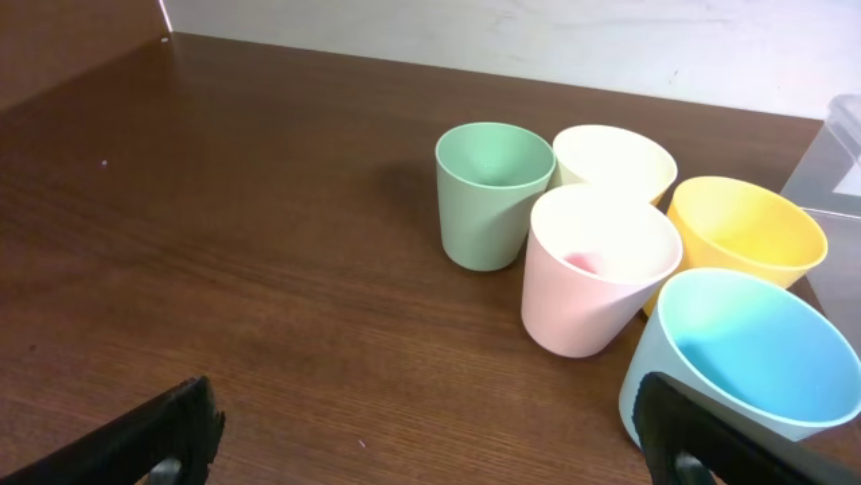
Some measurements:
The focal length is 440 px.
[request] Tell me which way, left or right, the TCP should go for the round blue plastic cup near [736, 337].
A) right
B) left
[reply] A
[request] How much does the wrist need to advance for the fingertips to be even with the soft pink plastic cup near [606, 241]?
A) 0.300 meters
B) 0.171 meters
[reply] B
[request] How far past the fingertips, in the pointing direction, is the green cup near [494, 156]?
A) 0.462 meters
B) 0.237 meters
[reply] B
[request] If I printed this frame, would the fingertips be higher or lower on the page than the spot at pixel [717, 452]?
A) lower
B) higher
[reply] B
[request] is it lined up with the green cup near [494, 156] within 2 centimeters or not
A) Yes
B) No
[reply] B
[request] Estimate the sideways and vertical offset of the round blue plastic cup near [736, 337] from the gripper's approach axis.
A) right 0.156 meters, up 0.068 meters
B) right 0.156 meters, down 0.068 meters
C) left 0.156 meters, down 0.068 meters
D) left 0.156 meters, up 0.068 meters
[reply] B
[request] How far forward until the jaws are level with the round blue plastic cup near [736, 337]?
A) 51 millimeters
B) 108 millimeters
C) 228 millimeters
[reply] B
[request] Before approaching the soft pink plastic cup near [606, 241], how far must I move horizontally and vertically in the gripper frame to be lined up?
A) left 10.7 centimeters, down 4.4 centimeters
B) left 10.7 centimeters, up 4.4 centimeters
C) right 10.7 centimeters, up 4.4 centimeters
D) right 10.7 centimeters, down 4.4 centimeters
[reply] D
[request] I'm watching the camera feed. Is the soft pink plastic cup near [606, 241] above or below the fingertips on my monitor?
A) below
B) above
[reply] B
